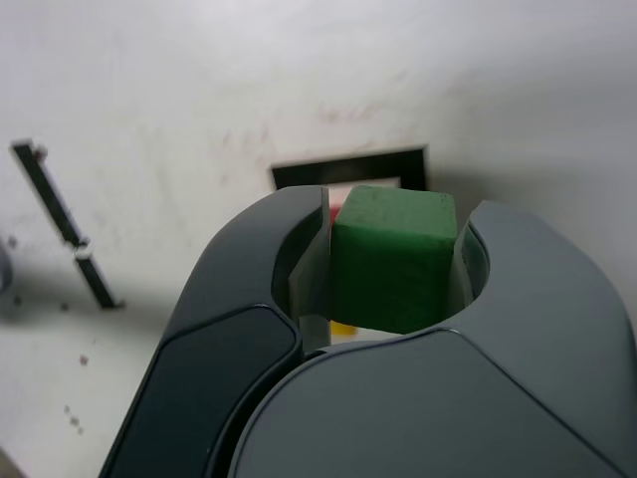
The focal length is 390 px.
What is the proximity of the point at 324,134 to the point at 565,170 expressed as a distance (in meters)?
0.14

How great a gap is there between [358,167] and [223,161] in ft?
0.29

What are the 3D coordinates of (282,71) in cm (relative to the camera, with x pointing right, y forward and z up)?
(-1.9, 21.8, 9.5)

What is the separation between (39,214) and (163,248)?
107 millimetres

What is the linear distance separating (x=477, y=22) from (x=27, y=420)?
604 millimetres

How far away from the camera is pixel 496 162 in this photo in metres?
0.22

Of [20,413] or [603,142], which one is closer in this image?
[603,142]

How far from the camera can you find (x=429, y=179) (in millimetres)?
231

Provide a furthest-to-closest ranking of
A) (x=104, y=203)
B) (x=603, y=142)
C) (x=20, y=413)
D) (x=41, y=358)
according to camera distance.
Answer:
(x=20, y=413) > (x=41, y=358) > (x=104, y=203) > (x=603, y=142)

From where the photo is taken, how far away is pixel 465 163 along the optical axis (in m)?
0.22

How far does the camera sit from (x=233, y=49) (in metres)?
0.22

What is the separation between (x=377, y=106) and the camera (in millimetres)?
217

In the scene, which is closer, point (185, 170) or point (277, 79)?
point (277, 79)

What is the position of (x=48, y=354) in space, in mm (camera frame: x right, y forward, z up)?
(-272, 392, -117)

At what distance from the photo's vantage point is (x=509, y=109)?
20.4 cm

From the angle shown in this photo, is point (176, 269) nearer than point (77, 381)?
Yes

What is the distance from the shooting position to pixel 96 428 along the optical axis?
0.44 m

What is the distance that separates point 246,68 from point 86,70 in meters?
0.11

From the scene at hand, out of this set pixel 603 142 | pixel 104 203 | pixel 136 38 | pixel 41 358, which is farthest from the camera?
pixel 41 358

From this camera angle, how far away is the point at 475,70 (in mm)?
198

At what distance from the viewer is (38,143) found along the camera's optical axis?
10.77 inches

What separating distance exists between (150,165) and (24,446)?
0.48 m

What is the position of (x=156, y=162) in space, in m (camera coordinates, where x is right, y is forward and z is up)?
(-0.107, 0.262, 0.052)
